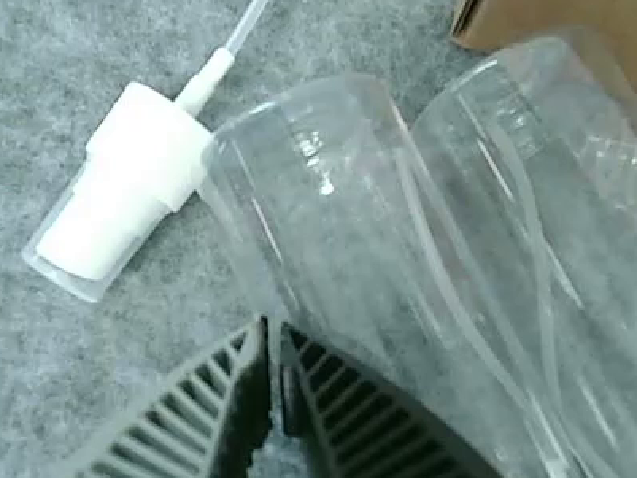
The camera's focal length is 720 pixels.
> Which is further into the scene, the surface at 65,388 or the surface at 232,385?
The surface at 65,388.
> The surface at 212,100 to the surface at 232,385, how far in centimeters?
Approx. 8.5 cm.
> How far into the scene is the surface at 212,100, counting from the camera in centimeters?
Approx. 17.6 cm.
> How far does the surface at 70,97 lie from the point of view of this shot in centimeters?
Approx. 17.2 cm.
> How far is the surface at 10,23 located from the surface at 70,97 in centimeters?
Approx. 2.4 cm.
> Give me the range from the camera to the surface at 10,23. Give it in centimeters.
Approx. 17.6 cm.
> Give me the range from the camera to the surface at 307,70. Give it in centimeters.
Approx. 17.9 cm.
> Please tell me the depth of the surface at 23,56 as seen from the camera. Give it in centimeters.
Approx. 17.4 cm.
